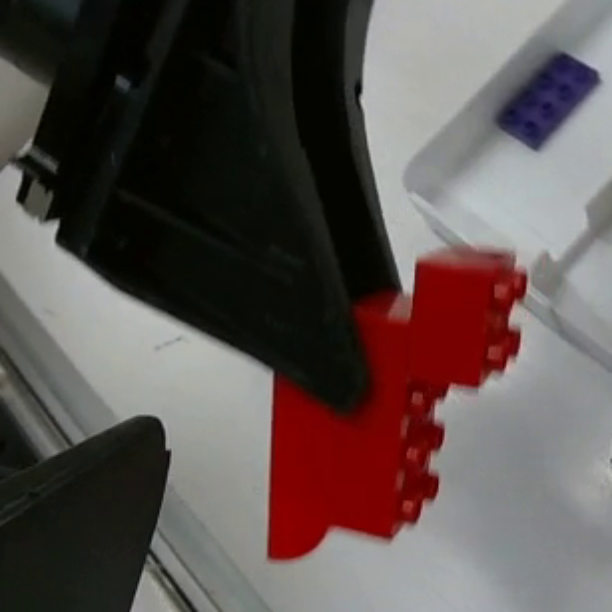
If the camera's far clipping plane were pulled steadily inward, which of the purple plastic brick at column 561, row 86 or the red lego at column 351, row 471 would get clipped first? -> the purple plastic brick
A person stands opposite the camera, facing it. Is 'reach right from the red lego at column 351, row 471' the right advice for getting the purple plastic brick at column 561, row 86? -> no
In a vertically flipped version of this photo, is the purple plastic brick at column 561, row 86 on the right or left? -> right
